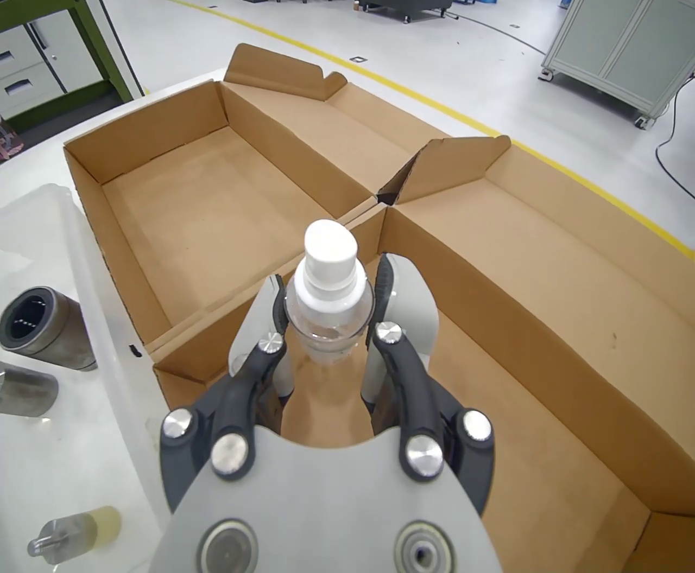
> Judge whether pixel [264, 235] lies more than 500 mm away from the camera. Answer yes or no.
No.
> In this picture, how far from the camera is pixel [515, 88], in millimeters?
1813 mm.
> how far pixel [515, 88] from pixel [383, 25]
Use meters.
1.620 m.
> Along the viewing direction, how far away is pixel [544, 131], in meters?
1.516 m.
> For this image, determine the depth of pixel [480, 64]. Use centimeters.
202.1 cm.
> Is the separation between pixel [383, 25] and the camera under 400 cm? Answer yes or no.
Yes.
